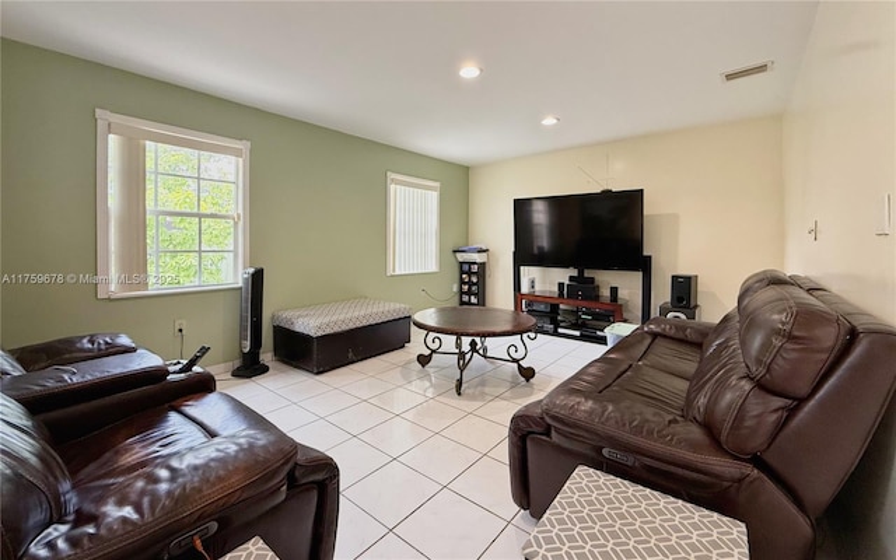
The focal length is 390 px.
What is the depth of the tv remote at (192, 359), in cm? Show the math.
Edge pixels: (178, 373), (210, 346)
Actual size ≈ 21.0 cm
Apparent size = √((210 - 178)² + (373 - 346)²) = 42 px
Depth = focal length · actual size / apparent size = 390 · 21.0 / 42 = 195.0 cm
